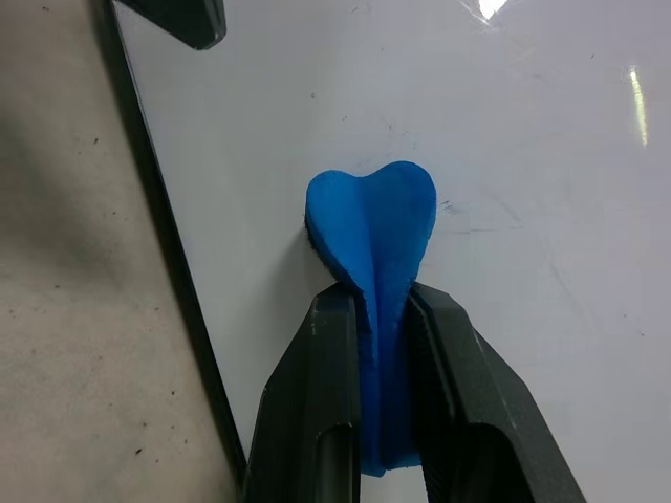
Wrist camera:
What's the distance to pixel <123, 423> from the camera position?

The camera is 0.109 m from pixel <123, 423>.

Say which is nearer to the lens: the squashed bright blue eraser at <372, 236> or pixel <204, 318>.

The squashed bright blue eraser at <372, 236> sits closer.

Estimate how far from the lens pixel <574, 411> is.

Roughly 0.111 m.

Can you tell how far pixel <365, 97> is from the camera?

The camera is 0.126 m from pixel <365, 97>.

